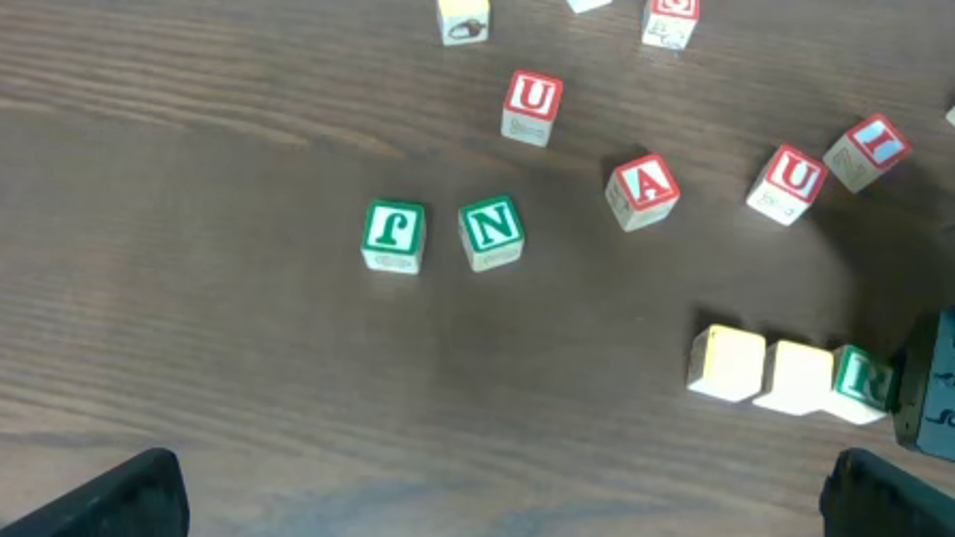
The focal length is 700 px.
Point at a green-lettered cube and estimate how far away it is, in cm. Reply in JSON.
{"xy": [393, 237], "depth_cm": 37.2}
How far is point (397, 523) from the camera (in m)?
0.348
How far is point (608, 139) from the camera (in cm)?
43.5
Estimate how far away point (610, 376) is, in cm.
38.1
